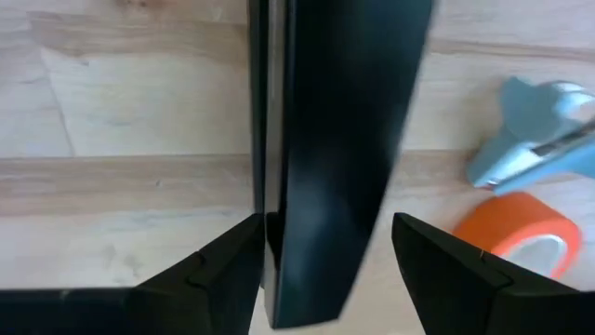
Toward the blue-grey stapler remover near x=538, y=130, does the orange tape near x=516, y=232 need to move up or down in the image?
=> Up
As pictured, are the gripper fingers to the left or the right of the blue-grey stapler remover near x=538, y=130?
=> Left
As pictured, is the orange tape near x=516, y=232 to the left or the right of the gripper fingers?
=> Right
